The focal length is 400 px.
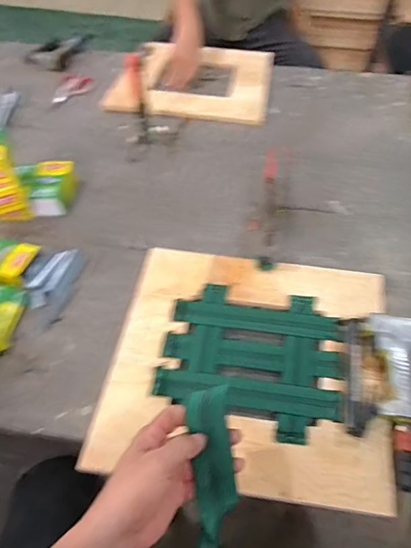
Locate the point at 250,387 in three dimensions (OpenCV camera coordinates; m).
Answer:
(0.069, 0.174, 0.611)

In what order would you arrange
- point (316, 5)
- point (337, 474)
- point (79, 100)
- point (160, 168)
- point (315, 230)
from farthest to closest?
1. point (316, 5)
2. point (79, 100)
3. point (160, 168)
4. point (315, 230)
5. point (337, 474)

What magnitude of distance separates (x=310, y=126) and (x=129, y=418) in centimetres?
87.2

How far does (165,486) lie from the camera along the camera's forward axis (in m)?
0.386

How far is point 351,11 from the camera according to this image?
5.641 feet

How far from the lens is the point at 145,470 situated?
38.0 cm

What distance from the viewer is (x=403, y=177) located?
3.061 ft

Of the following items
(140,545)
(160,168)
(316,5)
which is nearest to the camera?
(140,545)

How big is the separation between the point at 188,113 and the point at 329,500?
963 millimetres

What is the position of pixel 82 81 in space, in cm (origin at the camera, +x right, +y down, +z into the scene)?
(-36.4, -57.7, 125.3)

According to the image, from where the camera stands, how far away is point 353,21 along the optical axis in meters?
1.749

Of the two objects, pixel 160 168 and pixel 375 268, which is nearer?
pixel 375 268

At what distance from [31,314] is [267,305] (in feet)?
1.335

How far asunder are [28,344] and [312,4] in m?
1.852

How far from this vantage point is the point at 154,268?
750mm

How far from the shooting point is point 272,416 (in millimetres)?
578

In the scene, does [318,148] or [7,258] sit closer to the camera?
[7,258]

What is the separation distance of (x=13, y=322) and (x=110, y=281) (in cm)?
17.2

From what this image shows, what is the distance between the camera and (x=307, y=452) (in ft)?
1.799

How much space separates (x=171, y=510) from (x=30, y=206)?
0.672 metres

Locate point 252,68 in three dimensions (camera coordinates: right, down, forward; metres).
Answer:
(0.148, -0.641, 1.256)

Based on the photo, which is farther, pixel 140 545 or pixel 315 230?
pixel 315 230

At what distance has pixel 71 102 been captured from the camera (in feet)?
3.860
